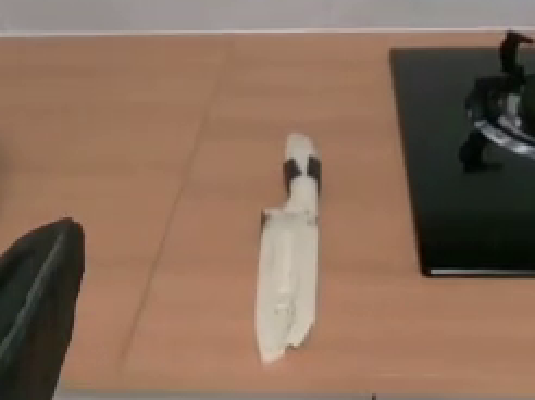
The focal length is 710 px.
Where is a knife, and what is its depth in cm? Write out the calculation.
Position in the image: (290, 272)
Edges: (259, 247), (318, 250)
Size in pixels = sqrt((318 - 259)^2 + (250 - 247)^2) = 59 px
Actual size ≈ 4.3 cm
Distance = focal length * actual size / size in pixels = 710 * 4.3 / 59 = 51.7 cm
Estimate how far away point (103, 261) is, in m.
0.52
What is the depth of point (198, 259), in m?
0.52
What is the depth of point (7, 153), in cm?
64.9
